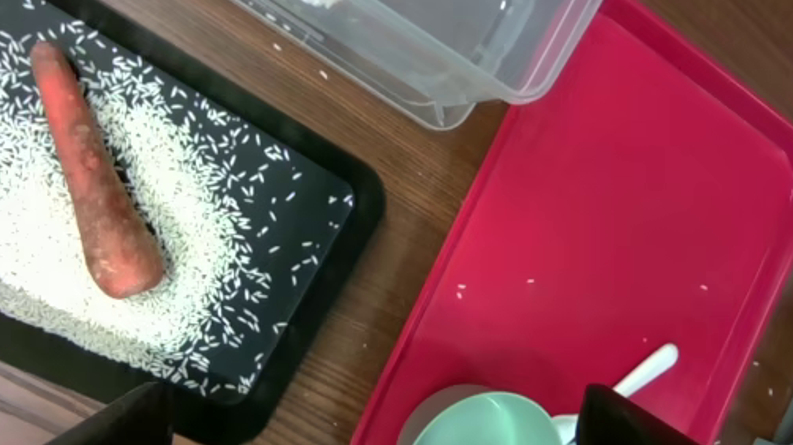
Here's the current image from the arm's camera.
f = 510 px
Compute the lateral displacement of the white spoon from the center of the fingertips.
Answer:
From here, 234mm to the right.
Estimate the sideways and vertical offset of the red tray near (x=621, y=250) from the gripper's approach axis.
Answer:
You'd move 191mm to the right and 120mm down.
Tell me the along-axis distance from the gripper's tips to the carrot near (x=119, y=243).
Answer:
Around 169mm to go.
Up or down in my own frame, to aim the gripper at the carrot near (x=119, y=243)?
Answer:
It's down in the gripper's frame.
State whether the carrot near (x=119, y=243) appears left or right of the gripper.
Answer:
Going by the photo, left.
